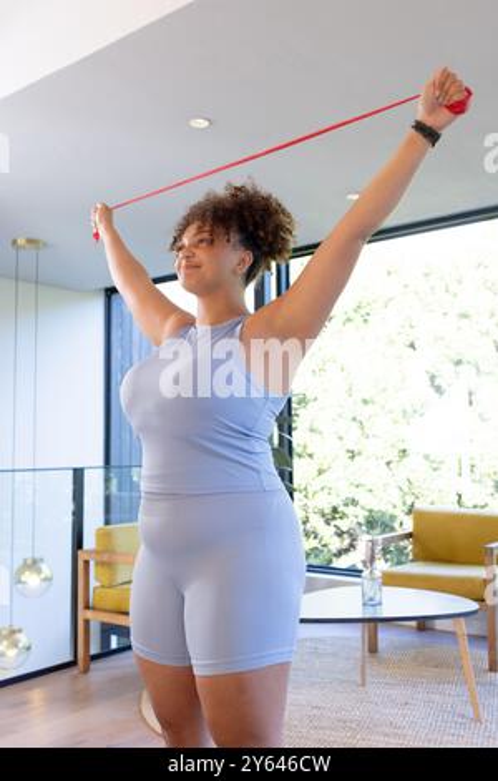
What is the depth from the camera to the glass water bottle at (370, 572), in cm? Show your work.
Edges: (371, 535), (371, 608)
Physical size parallel to the image plane ~ 31.1 cm
Apparent size = 608 - 535 = 73 px
Focal length ~ 730 px
Depth = focal length * physical size / apparent size = 730 * 31.1 / 73 = 311.0 cm
